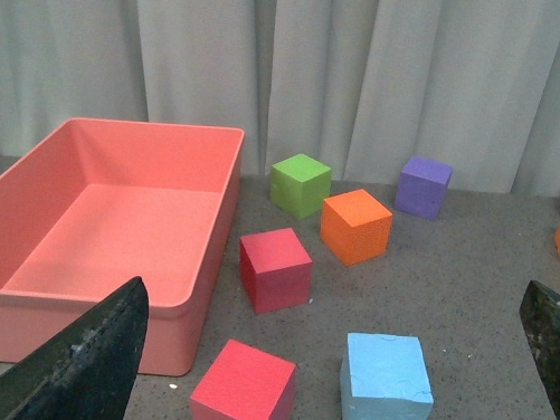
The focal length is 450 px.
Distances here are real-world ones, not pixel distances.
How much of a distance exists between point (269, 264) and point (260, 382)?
0.441 ft

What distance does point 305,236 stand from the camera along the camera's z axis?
0.585 metres

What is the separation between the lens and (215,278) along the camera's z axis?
0.488 metres

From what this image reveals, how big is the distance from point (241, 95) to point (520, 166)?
0.446 m

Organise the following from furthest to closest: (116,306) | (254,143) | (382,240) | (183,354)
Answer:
(254,143) > (382,240) > (183,354) > (116,306)

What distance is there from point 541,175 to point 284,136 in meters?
0.410

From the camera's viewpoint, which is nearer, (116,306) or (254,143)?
(116,306)

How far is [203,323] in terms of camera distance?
449 millimetres

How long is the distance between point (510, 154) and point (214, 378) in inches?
21.90

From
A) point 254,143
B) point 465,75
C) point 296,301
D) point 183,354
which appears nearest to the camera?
point 183,354

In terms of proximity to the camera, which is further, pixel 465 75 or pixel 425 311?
pixel 465 75

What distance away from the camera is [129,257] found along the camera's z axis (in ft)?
1.747

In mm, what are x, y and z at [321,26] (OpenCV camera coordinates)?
(54, -241, 583)

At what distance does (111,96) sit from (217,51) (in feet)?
0.585

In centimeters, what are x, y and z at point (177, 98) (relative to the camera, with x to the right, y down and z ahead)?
(-15.2, -16.4, 66.4)

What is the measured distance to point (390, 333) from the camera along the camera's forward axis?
451 millimetres

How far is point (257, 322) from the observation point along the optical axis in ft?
1.499

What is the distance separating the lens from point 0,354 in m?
0.393

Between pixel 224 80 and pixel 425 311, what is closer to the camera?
pixel 425 311

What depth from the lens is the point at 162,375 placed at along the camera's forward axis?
0.399m

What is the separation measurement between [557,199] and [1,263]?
2.523 feet

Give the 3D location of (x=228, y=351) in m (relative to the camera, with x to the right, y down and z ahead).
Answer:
(-0.041, 0.112, 0.354)

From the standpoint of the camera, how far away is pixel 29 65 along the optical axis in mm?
673
